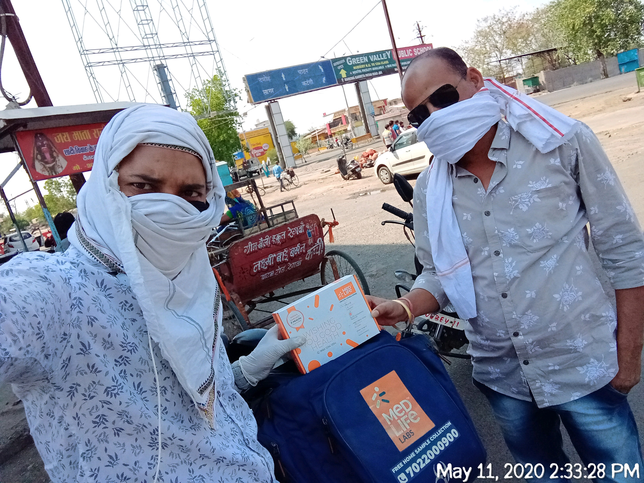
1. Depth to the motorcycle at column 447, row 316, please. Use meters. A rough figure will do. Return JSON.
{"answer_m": 2.15}
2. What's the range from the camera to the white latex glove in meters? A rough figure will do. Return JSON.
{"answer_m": 1.14}
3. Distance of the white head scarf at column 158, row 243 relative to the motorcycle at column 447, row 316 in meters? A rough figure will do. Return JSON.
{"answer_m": 1.51}
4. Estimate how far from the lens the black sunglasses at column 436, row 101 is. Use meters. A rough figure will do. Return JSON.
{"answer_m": 1.16}
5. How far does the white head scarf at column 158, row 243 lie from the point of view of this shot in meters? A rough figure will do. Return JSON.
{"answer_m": 0.93}
